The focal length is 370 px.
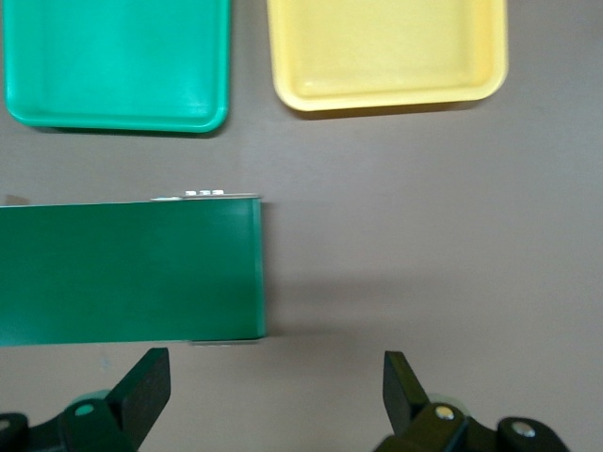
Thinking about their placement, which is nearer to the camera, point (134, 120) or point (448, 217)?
point (134, 120)

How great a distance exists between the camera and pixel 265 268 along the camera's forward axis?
17.82 inches

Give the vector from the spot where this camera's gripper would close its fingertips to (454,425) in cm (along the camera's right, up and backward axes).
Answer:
(5.2, 0.6, 6.5)

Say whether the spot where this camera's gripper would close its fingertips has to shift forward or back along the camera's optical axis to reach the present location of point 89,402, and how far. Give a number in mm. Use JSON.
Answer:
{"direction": "back", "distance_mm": 55}

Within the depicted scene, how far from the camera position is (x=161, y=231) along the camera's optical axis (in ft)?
1.246

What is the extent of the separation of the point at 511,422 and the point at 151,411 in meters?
0.118

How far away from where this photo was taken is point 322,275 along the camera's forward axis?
45.4 cm

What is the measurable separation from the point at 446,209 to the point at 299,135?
0.202 meters

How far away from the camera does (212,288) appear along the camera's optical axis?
38.5 centimetres

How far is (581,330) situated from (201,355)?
0.485 metres

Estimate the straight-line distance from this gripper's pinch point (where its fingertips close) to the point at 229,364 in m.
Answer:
0.329

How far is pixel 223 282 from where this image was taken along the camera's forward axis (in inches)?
15.14

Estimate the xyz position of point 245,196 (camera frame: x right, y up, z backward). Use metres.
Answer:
(-0.060, 0.032, -0.376)

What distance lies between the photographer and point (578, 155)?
1.462 ft

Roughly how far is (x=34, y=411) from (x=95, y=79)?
42.5 centimetres

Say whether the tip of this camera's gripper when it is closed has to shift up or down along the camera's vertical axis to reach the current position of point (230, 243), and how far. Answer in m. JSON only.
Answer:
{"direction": "up", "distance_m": 0.043}

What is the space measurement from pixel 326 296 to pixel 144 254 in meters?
0.216

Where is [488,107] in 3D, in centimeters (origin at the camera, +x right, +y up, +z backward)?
(22.5, 14.6, -44.1)

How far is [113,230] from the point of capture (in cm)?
37.9

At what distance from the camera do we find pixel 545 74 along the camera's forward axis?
439 millimetres

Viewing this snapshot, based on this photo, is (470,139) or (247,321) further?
(470,139)

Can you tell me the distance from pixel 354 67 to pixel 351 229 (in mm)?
196

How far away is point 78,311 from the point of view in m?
0.383

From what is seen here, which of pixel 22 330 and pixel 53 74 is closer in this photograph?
pixel 22 330

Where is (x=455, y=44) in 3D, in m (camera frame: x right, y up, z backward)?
(0.183, 0.221, -0.436)
